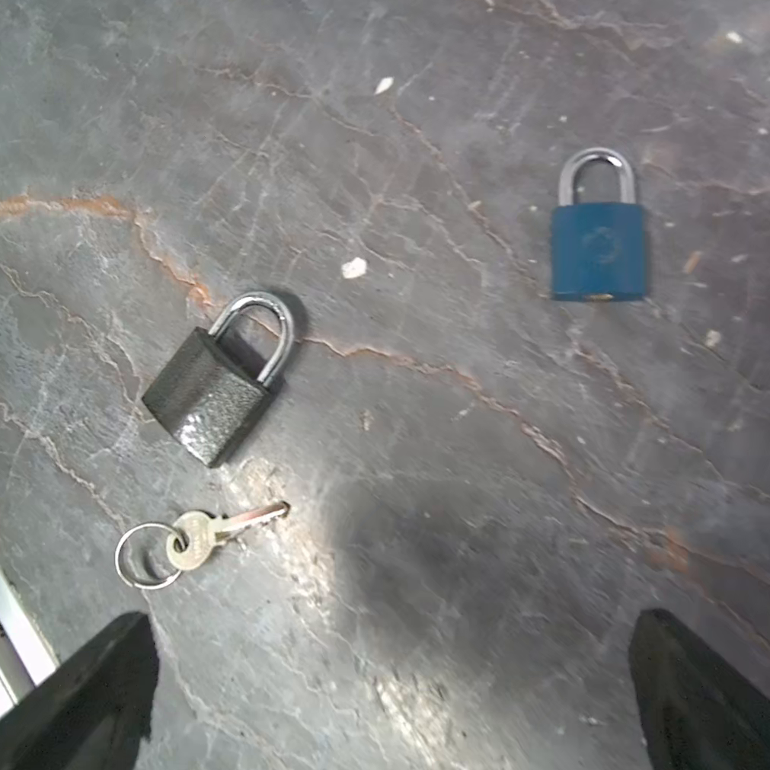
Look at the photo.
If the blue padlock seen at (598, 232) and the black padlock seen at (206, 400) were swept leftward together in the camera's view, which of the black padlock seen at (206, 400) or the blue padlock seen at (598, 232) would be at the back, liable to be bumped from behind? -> the blue padlock
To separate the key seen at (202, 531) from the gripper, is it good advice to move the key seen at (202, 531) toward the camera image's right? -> no
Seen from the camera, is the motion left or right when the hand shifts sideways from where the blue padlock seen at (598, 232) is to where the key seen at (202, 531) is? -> left
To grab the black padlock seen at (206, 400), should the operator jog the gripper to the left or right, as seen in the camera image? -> left
